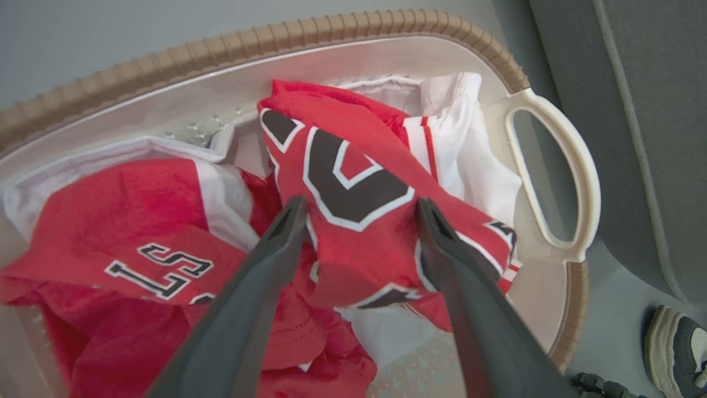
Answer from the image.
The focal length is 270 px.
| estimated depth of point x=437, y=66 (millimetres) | 187 |
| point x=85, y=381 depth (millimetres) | 109 |
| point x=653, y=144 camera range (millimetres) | 256 |
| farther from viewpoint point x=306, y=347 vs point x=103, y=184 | point x=306, y=347 |
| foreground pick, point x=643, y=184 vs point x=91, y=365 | point x=91, y=365 |
